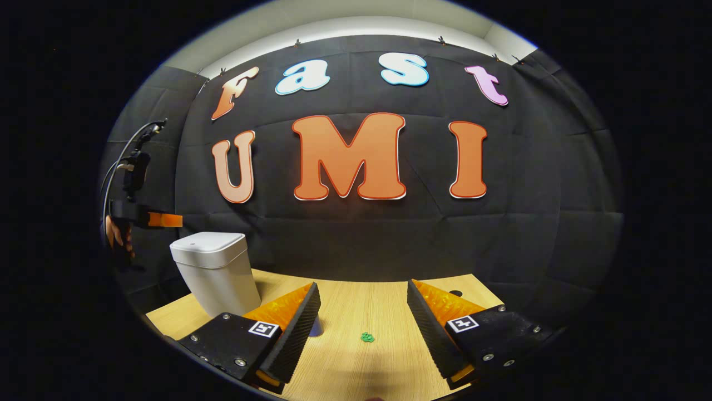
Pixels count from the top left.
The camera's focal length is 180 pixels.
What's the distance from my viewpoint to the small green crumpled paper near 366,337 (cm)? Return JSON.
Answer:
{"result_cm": 38.3}
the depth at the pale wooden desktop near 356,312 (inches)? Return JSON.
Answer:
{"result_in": 20.7}
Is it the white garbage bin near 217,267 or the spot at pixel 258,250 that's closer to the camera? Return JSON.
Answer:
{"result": "white garbage bin near 217,267"}
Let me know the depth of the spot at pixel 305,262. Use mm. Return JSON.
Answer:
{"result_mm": 695}
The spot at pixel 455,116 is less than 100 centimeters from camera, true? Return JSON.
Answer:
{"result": true}
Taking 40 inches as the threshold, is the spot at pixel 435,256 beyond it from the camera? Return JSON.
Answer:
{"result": false}
